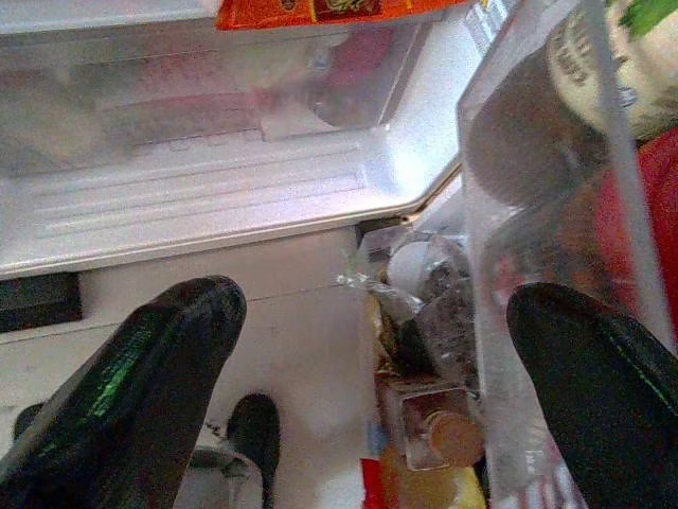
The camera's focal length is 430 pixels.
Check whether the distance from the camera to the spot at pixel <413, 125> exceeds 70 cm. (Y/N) N
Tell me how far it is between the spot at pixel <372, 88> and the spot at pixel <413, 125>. I get 6.7 cm.
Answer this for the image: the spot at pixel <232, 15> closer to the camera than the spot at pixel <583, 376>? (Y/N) N
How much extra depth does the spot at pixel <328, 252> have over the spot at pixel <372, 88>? Just about 14.2 cm.
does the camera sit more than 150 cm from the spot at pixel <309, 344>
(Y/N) N
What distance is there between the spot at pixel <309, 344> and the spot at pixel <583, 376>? Just about 57.2 cm.
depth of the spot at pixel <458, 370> 41.6 cm from the camera.
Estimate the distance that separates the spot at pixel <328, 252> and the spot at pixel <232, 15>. Roughly 39.4 cm.
